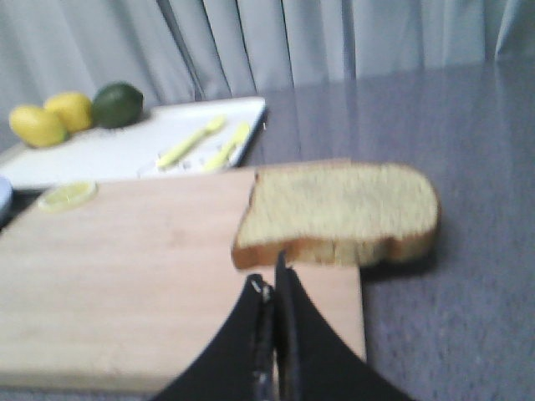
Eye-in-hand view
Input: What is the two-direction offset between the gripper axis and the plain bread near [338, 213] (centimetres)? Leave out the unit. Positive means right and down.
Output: (+4.8, +4.7)
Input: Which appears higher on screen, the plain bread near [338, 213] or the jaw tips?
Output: the plain bread near [338, 213]
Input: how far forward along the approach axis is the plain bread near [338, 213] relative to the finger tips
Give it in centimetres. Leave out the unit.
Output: 17.0
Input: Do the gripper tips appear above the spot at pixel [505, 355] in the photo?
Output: yes
